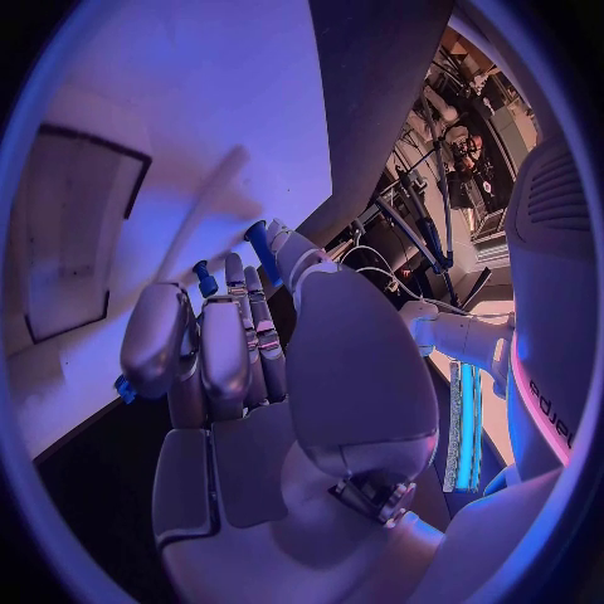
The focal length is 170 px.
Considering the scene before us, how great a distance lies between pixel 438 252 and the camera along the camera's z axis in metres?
0.50

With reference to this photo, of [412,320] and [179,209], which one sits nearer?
[179,209]

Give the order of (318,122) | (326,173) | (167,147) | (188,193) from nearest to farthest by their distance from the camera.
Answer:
(167,147) < (188,193) < (318,122) < (326,173)

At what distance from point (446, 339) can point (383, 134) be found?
15.88 inches

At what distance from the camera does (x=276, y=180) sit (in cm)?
11.4

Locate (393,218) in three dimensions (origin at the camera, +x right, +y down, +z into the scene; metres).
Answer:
(0.333, -0.232, 0.508)

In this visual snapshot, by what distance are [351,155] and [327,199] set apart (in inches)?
2.93

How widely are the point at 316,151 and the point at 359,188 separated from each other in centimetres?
21.6

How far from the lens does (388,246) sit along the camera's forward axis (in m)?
1.32

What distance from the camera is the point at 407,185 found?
507 millimetres

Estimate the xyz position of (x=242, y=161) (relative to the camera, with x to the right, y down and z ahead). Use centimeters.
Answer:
(-3.0, -6.1, 7.8)

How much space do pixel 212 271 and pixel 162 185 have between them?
0.09m

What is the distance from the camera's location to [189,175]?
61mm

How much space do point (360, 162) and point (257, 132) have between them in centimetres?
18.4

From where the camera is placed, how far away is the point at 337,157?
0.15 metres

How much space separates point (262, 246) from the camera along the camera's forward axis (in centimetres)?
12.9

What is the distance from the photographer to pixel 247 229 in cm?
13.6

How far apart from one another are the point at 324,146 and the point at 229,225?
0.306 ft

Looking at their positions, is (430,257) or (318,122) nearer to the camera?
(318,122)

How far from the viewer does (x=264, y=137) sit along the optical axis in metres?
0.08

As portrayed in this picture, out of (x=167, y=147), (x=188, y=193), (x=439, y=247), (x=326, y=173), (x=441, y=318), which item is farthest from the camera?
(x=439, y=247)

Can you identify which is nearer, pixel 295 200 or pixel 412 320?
pixel 295 200

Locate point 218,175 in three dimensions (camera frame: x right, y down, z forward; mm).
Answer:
(-41, -53, 73)
